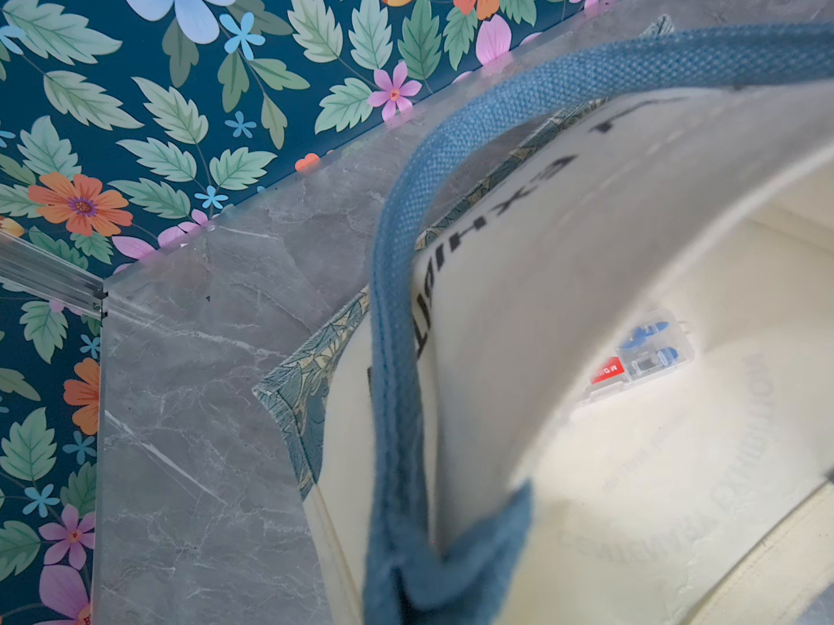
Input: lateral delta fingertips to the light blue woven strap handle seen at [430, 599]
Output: left: 0.3cm
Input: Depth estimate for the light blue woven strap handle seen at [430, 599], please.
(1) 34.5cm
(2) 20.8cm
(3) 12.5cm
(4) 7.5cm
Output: (4)
